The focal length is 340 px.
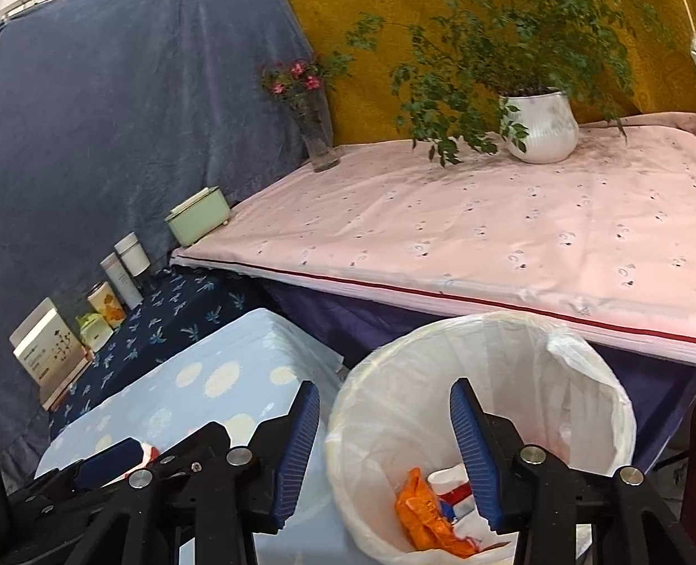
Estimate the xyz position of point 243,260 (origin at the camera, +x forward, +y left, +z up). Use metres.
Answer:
(0.669, 0.210, 0.045)

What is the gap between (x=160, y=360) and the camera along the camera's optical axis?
73.8cm

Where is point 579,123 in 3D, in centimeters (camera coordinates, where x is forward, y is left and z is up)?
(64.2, -54.8, 40.5)

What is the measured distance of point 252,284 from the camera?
3.037 ft

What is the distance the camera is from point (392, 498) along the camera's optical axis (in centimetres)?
30.3

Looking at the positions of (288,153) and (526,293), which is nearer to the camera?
(526,293)

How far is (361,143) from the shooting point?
3.989 feet

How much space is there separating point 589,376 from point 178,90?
126.5 cm

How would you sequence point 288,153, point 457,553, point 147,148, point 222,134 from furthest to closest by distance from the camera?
point 288,153 → point 222,134 → point 147,148 → point 457,553

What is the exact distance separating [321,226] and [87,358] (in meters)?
0.77

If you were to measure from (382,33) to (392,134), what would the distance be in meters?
0.38

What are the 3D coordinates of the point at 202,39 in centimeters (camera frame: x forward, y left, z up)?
(90.4, 52.5, 84.3)

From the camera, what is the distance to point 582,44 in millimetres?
421

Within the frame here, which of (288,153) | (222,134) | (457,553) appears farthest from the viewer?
(288,153)

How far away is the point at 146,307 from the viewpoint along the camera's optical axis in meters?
0.93

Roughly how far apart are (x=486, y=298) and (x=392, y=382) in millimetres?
129

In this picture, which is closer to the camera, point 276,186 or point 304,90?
point 304,90

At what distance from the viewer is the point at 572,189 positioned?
17.17 inches

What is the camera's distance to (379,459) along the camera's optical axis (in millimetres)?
308

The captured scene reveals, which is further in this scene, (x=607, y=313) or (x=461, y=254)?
(x=461, y=254)

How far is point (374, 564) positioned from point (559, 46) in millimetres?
683

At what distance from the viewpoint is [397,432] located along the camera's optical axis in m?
0.35

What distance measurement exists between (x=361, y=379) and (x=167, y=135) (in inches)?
41.56
